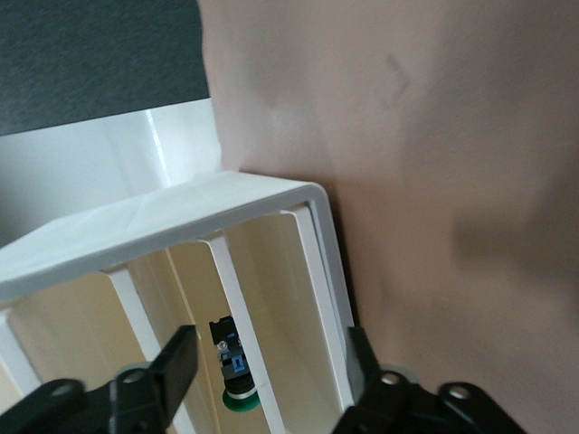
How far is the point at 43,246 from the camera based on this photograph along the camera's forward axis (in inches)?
11.45

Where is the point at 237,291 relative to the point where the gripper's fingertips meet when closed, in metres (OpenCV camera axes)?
(-0.029, -0.011, 0.088)

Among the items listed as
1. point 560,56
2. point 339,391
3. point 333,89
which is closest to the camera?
point 560,56

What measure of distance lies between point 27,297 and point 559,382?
11.08 inches

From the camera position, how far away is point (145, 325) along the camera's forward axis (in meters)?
0.236

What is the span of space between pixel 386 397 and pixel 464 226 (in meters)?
0.087

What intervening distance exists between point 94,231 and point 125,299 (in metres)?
0.101

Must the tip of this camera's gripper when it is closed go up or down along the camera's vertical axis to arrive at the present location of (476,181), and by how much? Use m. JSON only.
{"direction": "up", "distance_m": 0.078}

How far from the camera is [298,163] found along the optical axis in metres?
0.322

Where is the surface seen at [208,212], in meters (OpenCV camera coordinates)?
(-0.059, -0.006, 0.247)

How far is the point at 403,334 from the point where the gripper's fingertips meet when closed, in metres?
0.108

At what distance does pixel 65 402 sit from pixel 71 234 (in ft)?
0.845

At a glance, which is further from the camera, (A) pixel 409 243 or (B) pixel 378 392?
(A) pixel 409 243

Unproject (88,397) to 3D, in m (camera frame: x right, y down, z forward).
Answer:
(-0.065, 0.056, 0.110)

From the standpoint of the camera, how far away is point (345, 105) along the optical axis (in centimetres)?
21.9

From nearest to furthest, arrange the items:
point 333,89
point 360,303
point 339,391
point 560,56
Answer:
point 560,56, point 333,89, point 360,303, point 339,391

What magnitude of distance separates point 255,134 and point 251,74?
7.2 cm

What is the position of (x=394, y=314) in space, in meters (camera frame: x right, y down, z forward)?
(0.069, 0.063, 0.235)

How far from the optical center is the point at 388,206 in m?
0.206

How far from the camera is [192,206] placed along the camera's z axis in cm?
29.1

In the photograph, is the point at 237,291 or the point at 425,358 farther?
the point at 237,291

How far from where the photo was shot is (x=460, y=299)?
0.559 ft

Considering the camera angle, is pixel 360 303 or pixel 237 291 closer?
pixel 237 291

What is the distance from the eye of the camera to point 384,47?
170mm

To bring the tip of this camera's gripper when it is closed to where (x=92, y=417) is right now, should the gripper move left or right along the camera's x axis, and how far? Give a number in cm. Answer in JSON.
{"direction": "left", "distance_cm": 4.9}

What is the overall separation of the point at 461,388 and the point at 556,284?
0.177 ft

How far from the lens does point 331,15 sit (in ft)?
0.673
